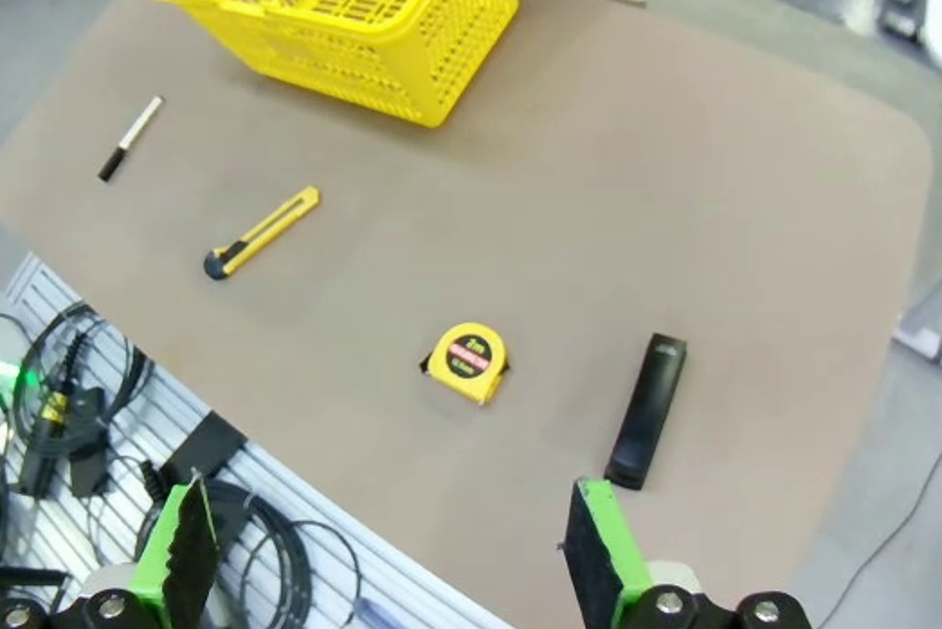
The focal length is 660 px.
Query: How wide should I open the fingers to get around the tape measure at 467,361?
Result: approximately 2.4 inches
